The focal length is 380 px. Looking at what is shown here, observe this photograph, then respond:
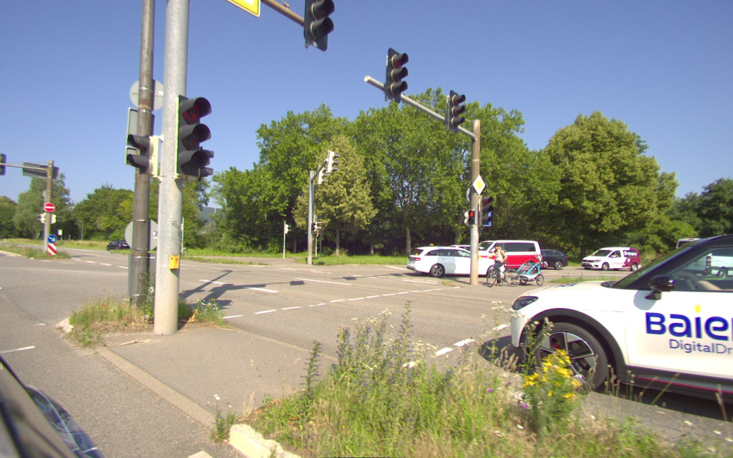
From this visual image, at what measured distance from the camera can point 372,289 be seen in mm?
13113

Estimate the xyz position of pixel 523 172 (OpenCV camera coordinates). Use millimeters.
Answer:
(16822, -5513, 39385)

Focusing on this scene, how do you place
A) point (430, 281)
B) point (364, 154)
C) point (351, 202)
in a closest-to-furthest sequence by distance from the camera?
point (430, 281) → point (351, 202) → point (364, 154)

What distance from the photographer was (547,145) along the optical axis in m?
41.1

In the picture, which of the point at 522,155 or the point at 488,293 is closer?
the point at 488,293

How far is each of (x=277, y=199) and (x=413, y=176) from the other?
15656 millimetres

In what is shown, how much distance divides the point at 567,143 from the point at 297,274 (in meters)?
33.7

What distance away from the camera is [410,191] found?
153ft

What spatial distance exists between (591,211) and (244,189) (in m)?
36.2

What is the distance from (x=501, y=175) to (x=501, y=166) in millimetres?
880

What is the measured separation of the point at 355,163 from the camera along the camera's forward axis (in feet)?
99.7

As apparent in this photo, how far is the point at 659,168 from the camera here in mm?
35901

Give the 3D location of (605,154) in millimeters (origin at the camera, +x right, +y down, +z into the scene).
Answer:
(23719, -6915, 36973)

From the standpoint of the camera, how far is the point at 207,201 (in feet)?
256

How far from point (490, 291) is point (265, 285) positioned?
809 cm

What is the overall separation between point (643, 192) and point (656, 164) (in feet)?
9.32

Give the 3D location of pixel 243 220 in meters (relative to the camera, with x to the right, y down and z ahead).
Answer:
(-14.37, -0.81, 46.62)

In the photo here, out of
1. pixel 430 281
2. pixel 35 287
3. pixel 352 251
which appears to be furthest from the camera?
pixel 352 251

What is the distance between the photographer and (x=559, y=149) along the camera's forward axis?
39.9 metres

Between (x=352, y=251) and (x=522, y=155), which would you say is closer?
(x=522, y=155)

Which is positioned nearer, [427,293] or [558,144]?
[427,293]

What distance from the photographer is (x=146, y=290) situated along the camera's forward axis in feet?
36.3

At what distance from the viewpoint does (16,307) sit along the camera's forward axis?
794 cm
